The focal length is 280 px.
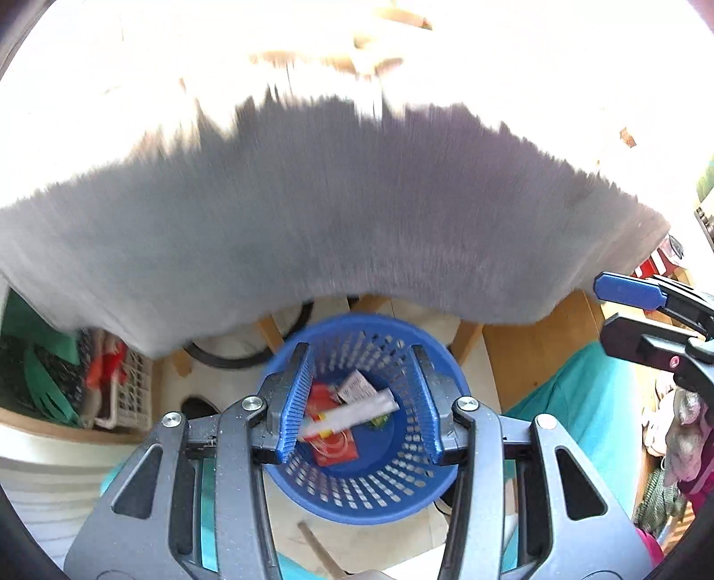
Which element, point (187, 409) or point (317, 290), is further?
point (187, 409)

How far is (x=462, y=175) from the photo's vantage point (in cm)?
11.4

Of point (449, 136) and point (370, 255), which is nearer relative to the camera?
point (449, 136)

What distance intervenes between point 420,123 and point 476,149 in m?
0.030

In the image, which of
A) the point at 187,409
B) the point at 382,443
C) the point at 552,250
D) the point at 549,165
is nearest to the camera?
the point at 549,165

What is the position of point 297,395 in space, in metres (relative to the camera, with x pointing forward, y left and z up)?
(0.085, 0.020, -0.038)

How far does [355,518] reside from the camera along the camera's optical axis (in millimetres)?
205

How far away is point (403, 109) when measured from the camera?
0.079 metres

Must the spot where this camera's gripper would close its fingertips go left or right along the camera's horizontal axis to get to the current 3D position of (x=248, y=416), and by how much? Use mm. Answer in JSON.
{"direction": "left", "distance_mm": 31}

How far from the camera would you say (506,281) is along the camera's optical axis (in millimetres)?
227

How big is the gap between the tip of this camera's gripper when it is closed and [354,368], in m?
0.359

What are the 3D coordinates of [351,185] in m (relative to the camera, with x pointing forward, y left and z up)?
(0.118, 0.003, 0.043)

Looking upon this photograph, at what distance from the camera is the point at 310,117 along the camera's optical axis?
77 millimetres

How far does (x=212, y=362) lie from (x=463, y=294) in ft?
1.494

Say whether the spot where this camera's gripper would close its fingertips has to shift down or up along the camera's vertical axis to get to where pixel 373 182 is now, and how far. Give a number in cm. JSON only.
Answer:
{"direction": "up", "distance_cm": 7.9}

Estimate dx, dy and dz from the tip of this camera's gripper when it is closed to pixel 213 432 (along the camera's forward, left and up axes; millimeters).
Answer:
(-70, 41, -7)

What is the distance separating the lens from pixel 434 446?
0.204 ft

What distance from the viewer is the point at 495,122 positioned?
87mm

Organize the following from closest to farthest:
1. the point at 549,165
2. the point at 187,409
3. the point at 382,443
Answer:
the point at 549,165 → the point at 382,443 → the point at 187,409

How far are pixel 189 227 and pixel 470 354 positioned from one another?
33.05 inches

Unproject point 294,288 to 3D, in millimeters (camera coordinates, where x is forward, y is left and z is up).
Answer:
(220, 52, -5)

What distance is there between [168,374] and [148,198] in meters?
0.677

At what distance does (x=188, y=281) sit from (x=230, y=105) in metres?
0.131

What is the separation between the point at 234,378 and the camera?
1.965 ft

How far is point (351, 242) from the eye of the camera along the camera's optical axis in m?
0.176

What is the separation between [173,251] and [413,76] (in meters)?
0.149

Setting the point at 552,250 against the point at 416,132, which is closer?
the point at 416,132
